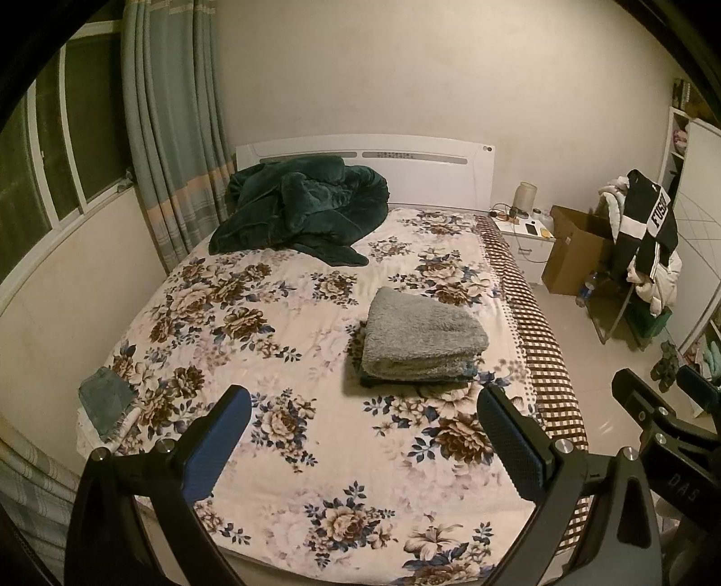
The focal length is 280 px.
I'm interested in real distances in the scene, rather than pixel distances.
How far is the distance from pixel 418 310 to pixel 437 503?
47.6 centimetres

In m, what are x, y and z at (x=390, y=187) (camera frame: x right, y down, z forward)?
(0.206, -0.749, 1.666)

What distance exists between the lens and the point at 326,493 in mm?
519

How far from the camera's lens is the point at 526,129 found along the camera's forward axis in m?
1.267

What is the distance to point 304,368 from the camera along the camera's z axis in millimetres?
769

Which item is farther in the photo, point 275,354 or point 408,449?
point 275,354

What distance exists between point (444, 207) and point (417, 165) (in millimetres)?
333

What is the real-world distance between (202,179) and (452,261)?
5.116 ft

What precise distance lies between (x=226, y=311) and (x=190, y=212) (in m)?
0.904

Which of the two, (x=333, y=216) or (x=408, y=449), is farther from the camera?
(x=333, y=216)

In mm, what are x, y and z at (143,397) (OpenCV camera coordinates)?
(-698, 302, 662)

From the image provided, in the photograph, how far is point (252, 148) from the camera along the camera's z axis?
160.5 cm

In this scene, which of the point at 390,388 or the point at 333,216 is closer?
the point at 390,388

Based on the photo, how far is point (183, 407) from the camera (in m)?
0.659

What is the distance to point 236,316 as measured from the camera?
3.049ft

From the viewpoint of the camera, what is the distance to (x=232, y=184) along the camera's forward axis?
164.1 centimetres

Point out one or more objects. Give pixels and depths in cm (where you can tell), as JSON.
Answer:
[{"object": "crumpled dark green blanket", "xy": [302, 208], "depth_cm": 117.4}, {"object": "white headboard", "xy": [405, 166], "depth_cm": 156.4}, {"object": "small teal cloth", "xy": [105, 398]}, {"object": "floral bedspread", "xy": [288, 360], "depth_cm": 79.1}]

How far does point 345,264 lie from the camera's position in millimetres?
1160
